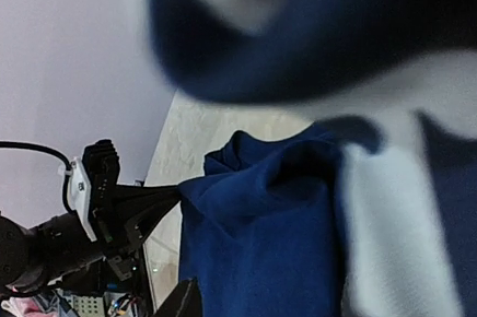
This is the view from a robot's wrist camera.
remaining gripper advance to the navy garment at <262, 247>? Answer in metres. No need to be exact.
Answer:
0.11
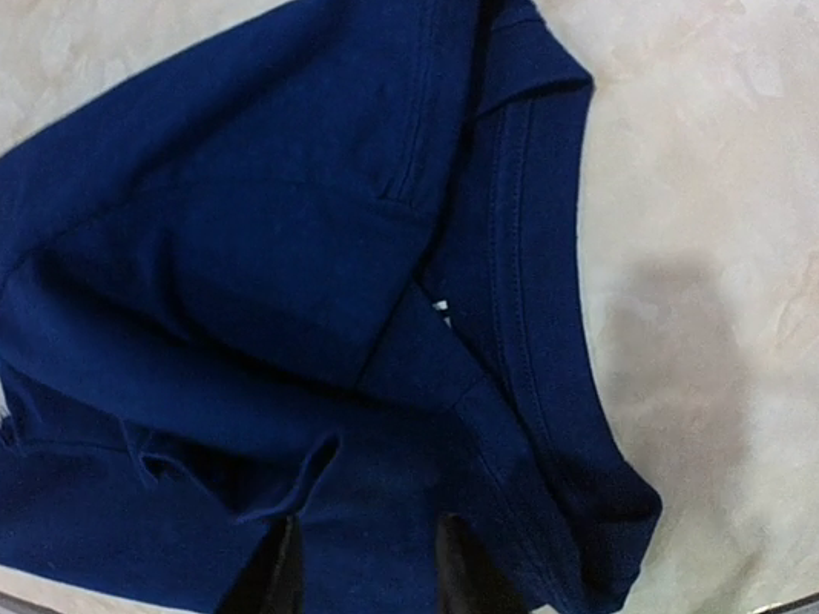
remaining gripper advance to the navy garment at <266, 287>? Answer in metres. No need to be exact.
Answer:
0.09
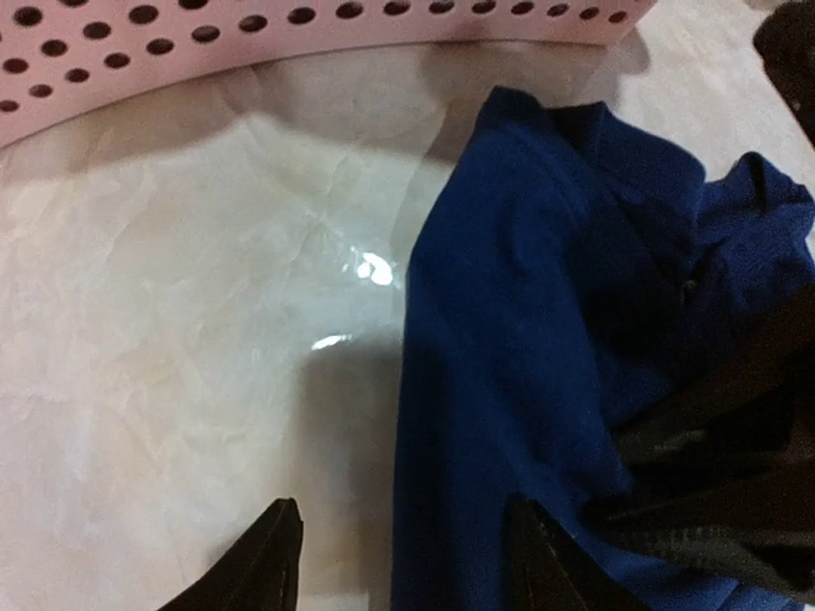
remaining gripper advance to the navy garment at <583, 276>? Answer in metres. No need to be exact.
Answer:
0.05
